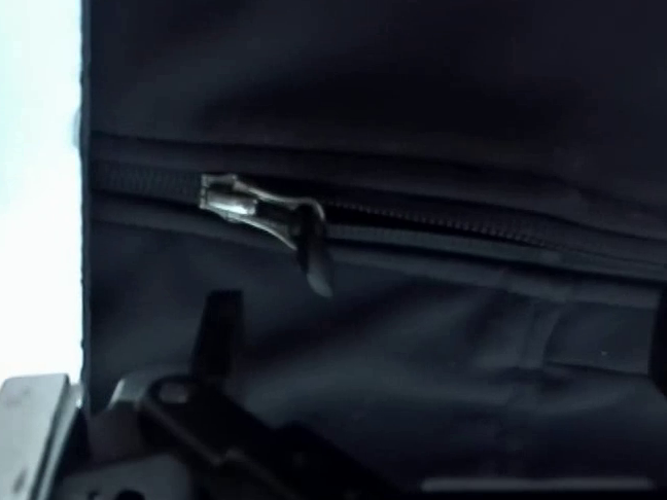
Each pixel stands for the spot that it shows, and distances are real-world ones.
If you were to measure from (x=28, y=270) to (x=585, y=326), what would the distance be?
12.7 centimetres

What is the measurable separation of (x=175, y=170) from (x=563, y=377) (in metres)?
0.100

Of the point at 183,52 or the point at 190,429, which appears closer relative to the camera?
the point at 190,429

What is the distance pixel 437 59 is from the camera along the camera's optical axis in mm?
153

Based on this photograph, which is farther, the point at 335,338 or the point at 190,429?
the point at 335,338

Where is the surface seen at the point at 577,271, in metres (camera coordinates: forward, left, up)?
(0.168, -0.054, -0.005)

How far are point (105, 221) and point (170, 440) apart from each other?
75mm

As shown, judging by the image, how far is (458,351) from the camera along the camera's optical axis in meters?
0.176

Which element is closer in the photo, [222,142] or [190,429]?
[190,429]

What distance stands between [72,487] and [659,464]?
144 millimetres

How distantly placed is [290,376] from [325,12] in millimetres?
83

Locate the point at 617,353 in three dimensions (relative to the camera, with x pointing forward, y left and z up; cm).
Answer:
(17.5, -6.5, -2.4)

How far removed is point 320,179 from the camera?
162 millimetres

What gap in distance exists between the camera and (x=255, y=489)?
9.3 cm

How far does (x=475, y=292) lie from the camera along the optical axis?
0.170 meters

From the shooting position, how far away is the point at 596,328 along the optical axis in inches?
6.80

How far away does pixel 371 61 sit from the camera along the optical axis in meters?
0.154

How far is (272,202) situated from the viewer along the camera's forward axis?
0.538ft

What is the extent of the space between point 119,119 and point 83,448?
7.6cm

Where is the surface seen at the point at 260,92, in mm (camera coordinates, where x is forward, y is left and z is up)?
(156, 15, 33)

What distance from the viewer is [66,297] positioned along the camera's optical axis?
0.568 ft
